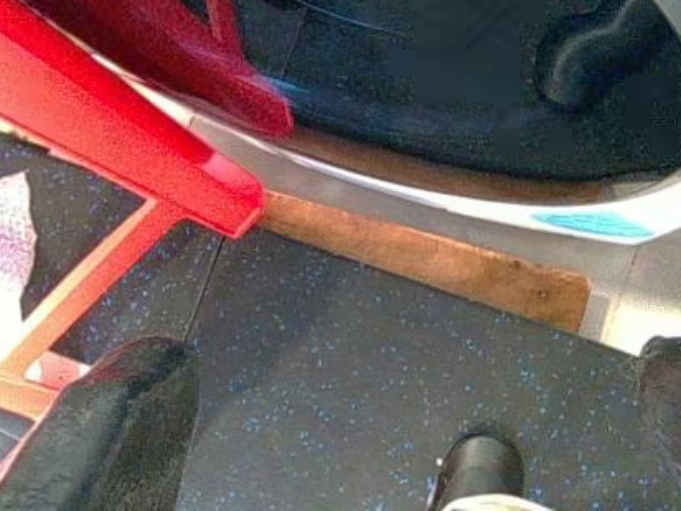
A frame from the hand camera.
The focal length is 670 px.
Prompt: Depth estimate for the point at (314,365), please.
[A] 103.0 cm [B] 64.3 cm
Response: [B] 64.3 cm

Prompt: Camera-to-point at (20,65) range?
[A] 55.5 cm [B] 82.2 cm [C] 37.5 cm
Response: [C] 37.5 cm

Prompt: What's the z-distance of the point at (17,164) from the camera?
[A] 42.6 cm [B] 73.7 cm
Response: [B] 73.7 cm

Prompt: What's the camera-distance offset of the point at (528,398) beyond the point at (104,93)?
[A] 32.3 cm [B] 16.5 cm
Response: [B] 16.5 cm

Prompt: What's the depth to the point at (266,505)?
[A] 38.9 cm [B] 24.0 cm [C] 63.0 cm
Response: [C] 63.0 cm

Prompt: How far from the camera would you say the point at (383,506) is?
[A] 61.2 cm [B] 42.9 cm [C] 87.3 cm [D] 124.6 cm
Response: [A] 61.2 cm

